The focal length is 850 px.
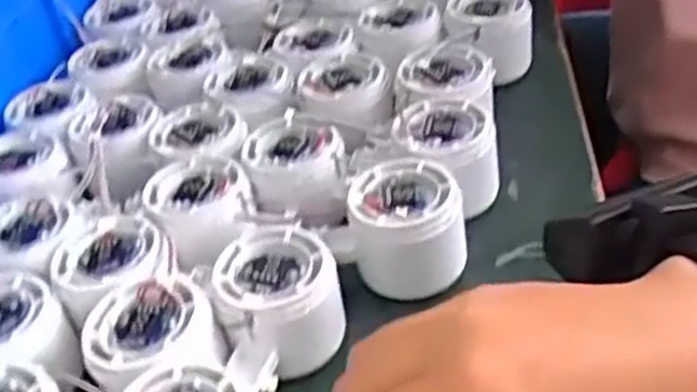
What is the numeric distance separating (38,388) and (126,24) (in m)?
0.350

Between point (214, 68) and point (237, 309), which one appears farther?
point (214, 68)

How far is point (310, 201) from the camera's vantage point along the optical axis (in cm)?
47.2

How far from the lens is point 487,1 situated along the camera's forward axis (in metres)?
0.582

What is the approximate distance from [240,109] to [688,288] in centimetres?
31.4

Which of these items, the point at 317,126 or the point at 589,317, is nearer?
the point at 589,317

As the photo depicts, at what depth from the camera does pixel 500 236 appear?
1.541 ft

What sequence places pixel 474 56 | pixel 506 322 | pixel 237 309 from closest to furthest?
pixel 506 322 < pixel 237 309 < pixel 474 56

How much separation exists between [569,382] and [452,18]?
37.1 cm

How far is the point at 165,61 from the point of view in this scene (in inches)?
23.70

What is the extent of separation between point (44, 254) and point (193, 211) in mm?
78

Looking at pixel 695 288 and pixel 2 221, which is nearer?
pixel 695 288

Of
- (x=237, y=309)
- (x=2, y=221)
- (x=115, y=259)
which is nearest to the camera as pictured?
(x=237, y=309)

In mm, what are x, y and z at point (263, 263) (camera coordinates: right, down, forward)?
(-41, 32, 409)

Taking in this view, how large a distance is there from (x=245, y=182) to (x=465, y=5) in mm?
225

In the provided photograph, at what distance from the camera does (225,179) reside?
1.534ft

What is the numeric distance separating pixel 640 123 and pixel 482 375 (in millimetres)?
628

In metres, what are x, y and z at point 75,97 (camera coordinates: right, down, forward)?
(-0.180, -0.065, 0.566)

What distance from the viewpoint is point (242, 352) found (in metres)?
0.401

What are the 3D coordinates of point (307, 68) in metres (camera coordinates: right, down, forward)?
(-0.027, -0.083, 0.553)

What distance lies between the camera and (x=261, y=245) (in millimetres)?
416

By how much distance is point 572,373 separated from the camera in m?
0.251

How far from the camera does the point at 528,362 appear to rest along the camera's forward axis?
252mm
